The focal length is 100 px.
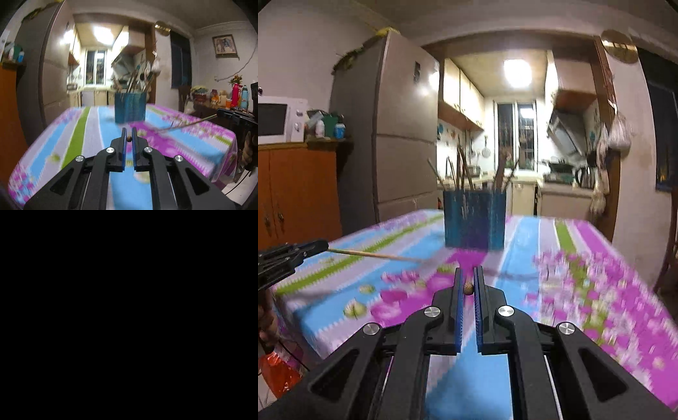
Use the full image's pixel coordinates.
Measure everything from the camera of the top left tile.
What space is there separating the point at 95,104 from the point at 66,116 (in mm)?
2568

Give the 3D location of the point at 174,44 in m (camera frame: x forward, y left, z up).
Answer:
(1.633, -0.950, 1.314)

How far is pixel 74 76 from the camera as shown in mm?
2911

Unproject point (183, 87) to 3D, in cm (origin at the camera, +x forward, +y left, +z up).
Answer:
(178.9, -109.7, 39.2)

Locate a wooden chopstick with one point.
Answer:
[129,138]

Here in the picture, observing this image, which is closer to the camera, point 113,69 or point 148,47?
point 148,47

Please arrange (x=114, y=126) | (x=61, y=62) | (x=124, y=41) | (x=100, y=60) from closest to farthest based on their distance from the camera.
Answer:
(x=114, y=126) → (x=61, y=62) → (x=124, y=41) → (x=100, y=60)

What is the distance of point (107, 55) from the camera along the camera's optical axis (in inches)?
126.81

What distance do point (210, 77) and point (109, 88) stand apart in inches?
104.88

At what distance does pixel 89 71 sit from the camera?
10.439ft

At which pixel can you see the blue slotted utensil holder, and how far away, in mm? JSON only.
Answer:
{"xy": [130, 108], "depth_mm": 423}

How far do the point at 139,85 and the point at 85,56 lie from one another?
243.5 centimetres

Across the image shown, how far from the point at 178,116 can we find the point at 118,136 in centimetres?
38.2

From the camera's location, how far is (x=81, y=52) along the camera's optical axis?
9.275 ft

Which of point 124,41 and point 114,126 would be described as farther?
point 124,41

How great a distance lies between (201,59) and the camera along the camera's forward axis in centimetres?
175.7

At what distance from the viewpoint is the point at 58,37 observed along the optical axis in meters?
0.553

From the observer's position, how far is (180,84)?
73.60 inches

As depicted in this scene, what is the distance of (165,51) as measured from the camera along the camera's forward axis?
4.925 ft

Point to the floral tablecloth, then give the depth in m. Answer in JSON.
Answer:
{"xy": [90, 129], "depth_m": 0.356}
